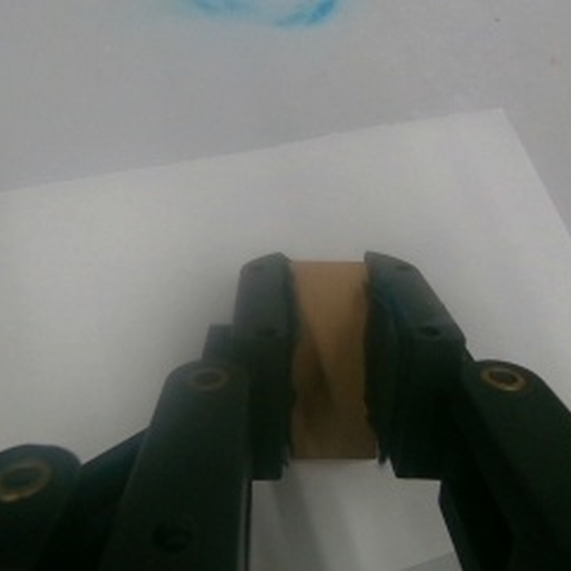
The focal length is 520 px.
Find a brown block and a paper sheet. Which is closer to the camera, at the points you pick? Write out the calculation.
Brown block: pixel (331, 358), depth ≈ 9.4 cm
Paper sheet: pixel (136, 286), depth ≈ 11.4 cm
Comparison: 9.4 < 11.4
Closer to the camera: brown block
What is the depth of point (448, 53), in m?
0.148
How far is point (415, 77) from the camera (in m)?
0.143
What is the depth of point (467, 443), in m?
0.069
